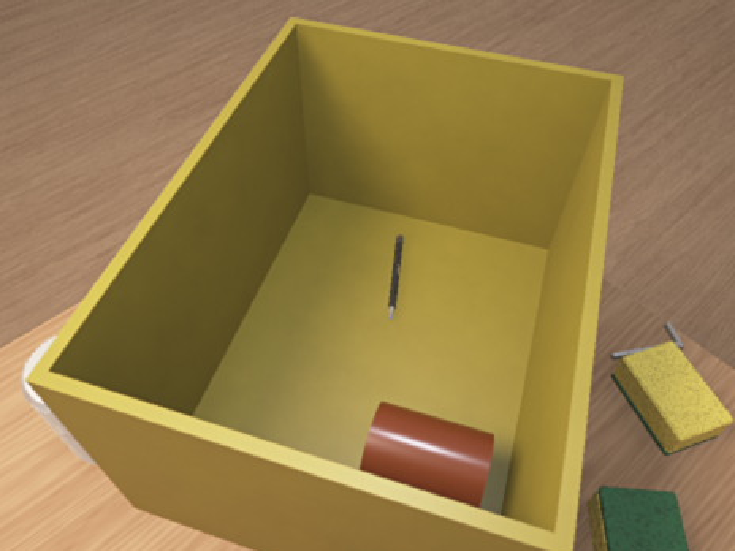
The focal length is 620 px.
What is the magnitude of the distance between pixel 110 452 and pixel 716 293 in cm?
175.6

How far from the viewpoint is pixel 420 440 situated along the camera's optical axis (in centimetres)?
46.1

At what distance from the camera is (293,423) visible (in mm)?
563

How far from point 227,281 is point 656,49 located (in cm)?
246.6

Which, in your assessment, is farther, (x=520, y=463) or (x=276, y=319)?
(x=276, y=319)

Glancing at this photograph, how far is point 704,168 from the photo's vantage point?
81.16 inches

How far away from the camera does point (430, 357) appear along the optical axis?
23.95 inches

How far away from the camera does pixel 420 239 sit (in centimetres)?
70.2

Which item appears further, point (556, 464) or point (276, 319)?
point (276, 319)

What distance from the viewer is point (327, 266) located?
2.218 feet

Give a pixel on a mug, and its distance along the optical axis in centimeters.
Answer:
(428, 453), 45.6 centimeters

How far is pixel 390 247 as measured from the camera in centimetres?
69.4

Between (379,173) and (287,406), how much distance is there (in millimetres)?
272

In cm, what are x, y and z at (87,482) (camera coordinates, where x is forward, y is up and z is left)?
(52.9, -17.7, 24.0)

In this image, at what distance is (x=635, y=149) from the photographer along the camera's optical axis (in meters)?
2.115

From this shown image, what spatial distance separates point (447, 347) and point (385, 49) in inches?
11.27

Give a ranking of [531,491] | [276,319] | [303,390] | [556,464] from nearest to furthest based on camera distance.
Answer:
[556,464]
[531,491]
[303,390]
[276,319]

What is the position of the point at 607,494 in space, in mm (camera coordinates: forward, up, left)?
(494, -173, -188)
